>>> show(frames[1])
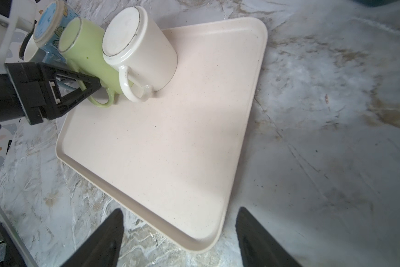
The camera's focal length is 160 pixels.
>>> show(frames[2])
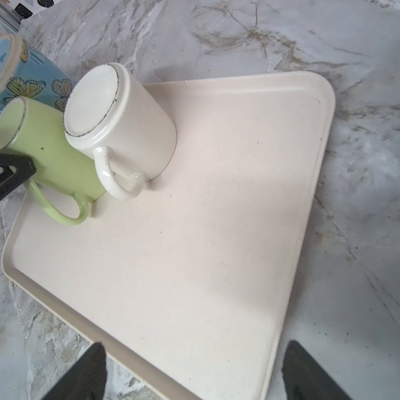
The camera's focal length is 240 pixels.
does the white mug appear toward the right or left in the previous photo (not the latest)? left
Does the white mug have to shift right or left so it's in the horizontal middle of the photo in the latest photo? right
